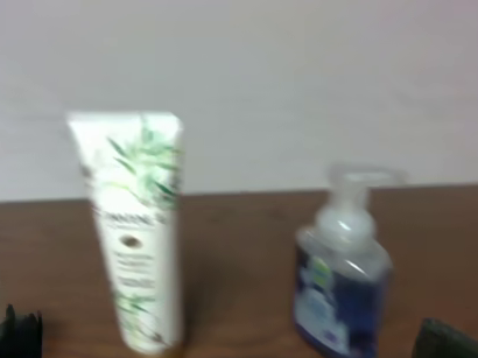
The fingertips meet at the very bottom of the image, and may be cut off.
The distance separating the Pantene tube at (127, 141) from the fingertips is 18.0 cm.
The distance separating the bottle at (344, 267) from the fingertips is 20.4 cm.
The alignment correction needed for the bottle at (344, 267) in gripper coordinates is 8.6 cm to the right and 8.5 cm down.
